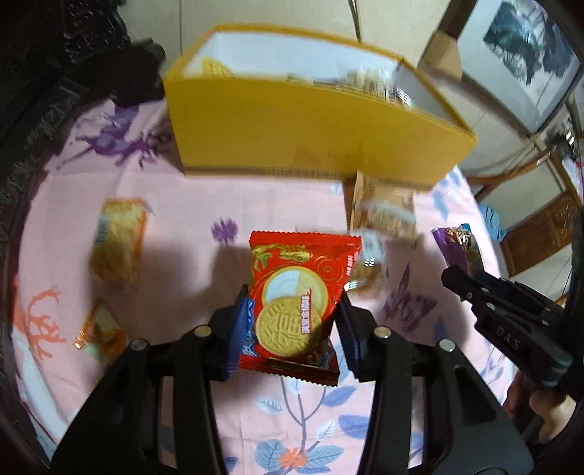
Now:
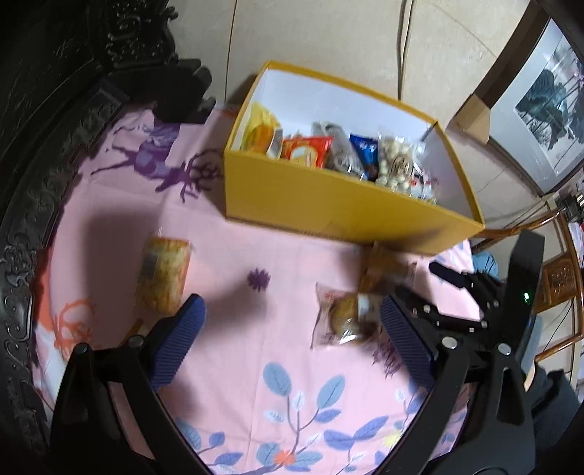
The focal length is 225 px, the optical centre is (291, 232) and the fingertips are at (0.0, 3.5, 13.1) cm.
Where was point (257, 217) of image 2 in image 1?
[216, 161]
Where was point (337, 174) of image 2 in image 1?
[296, 83]
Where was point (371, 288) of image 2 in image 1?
[364, 223]
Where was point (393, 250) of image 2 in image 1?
[381, 181]
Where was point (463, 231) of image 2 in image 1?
[454, 149]
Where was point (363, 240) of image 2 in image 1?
[343, 172]
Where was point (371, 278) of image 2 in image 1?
[361, 212]
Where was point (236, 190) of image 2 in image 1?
[187, 129]
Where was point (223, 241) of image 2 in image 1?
[183, 197]
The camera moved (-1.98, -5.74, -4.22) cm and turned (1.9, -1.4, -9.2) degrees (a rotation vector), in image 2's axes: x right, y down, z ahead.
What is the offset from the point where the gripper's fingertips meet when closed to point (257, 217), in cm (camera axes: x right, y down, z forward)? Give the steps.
Same point in image 1: (216, 161)
Lens distortion: too large to triangulate
Estimated depth: about 25.2 cm
Right of the camera = (x - centre x) * depth / focal length = (257 - 291) * 25.2 / 225 = -3.8 cm
Down from the camera = (y - centre y) * depth / focal length = (217 - 232) * 25.2 / 225 = -1.7 cm
Offset = (right, down, depth) - fingertips = (-3.8, -1.7, 25.2) - (0.0, 3.5, 13.1) = (-3.8, -5.2, 12.1) cm
Would the fingertips close on that exact spot? no
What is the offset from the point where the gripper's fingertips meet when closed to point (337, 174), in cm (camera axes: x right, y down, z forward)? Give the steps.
Same point in image 1: (296, 83)
Lens distortion: too large to triangulate
Estimated depth: about 18.0 cm
Right of the camera: about 3.8 cm
Down from the camera: about -4.8 cm
Offset = (right, down, depth) - fingertips = (3.8, -4.8, 18.0) - (0.0, 3.5, 13.1) = (3.8, -8.3, 4.9) cm
Would the fingertips close on that exact spot? no
